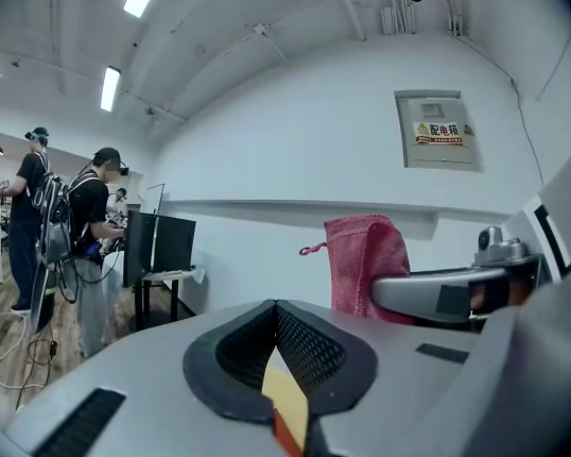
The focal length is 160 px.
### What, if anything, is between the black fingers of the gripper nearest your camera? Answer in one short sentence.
A flat piece coloured pale yellow and orange-red shows between the black fingers, but it isn't clear what it is or whether it's being gripped.

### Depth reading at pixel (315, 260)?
The depth is 1088 millimetres.

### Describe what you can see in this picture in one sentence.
A wide-angle view over a black-fingered gripper shows a pinkish-red fabric item by another grey mechanical part on the right, with people wearing headgear and backpacks near dark monitors on the left in a white-walled room.

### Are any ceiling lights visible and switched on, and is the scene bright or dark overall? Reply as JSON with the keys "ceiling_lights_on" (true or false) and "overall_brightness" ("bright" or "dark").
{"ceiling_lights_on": true, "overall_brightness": "bright"}

